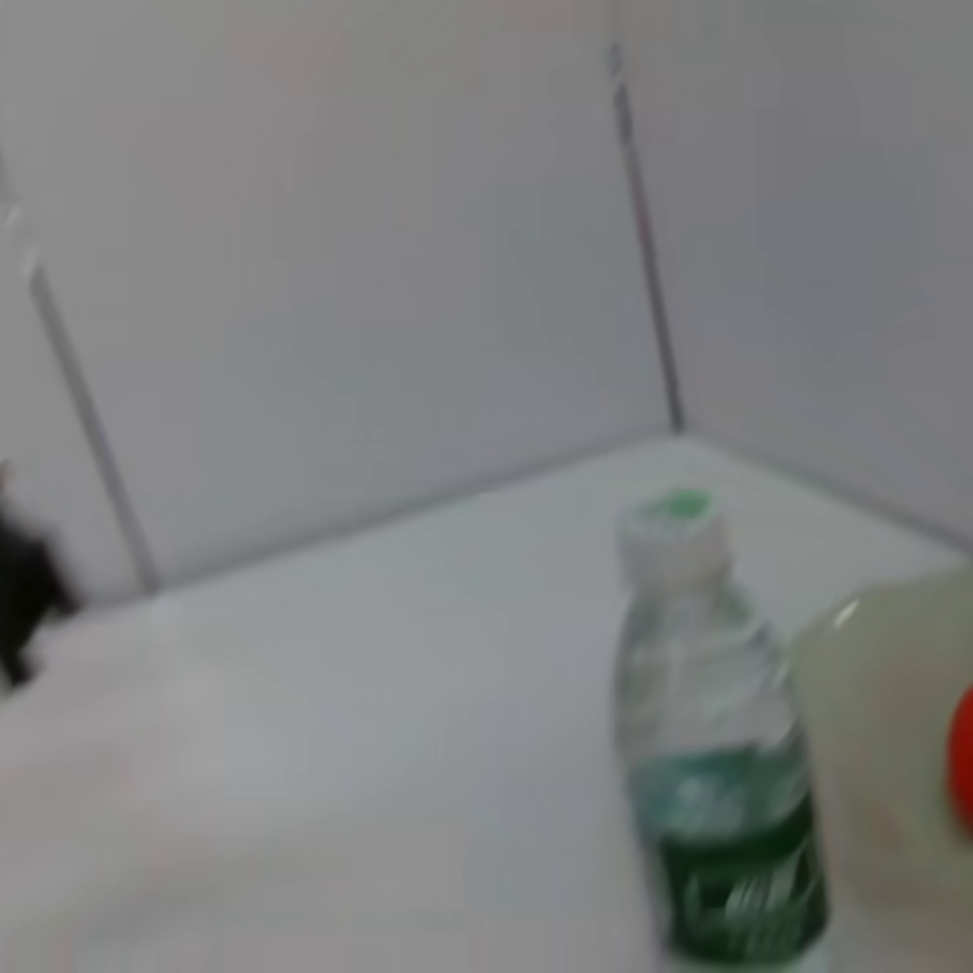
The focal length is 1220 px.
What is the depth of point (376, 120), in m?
0.80
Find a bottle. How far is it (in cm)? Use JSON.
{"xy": [706, 718], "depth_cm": 35.5}
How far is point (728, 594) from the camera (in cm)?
35.6
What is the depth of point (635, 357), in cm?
92.6
